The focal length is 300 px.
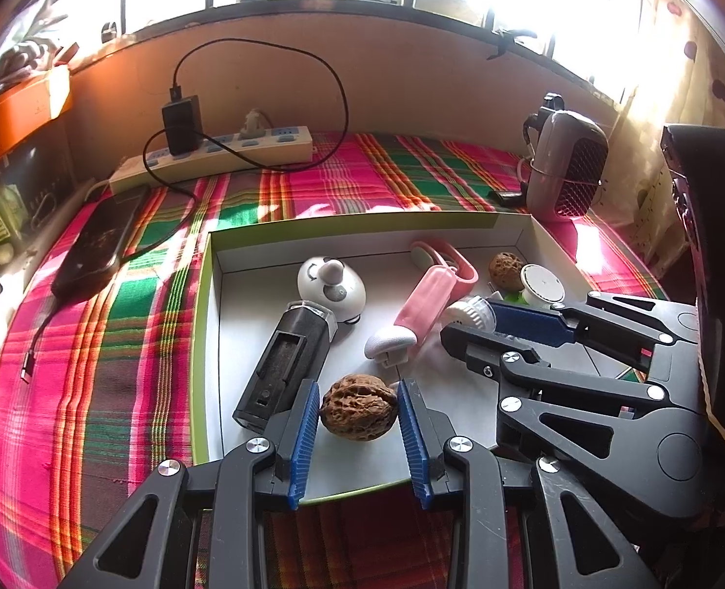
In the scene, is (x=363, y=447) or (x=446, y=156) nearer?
(x=363, y=447)

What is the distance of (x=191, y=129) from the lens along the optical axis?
10.41 inches

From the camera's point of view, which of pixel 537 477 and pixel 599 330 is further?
pixel 599 330

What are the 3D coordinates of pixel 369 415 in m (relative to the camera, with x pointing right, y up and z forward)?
(0.003, -0.043, 0.101)

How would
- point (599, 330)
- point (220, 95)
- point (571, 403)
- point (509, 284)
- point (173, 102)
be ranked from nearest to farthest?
1. point (571, 403)
2. point (599, 330)
3. point (509, 284)
4. point (173, 102)
5. point (220, 95)

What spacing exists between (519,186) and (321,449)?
0.40 meters

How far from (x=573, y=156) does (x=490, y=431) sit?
27.2 centimetres

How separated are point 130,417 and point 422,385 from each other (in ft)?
0.52

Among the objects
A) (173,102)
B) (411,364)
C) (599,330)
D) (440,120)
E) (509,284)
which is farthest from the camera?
(440,120)

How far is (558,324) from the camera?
4.81 inches

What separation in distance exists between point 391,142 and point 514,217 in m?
0.26

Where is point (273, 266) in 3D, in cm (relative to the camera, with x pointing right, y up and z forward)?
(-5.8, 1.8, 19.0)

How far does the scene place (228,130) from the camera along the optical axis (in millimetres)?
363

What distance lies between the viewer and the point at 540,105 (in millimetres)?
402

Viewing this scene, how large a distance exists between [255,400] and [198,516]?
0.06 meters

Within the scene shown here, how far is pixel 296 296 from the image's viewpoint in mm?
176

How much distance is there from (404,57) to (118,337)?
47.2 centimetres

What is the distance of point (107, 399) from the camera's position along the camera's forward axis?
11.6 cm

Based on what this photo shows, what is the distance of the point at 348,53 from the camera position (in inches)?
12.67

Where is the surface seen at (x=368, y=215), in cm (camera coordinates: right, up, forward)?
(0.4, 4.9, 18.3)

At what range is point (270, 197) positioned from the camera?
0.26m

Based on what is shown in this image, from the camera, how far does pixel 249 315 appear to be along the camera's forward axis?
0.536 ft

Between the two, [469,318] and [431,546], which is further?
[469,318]
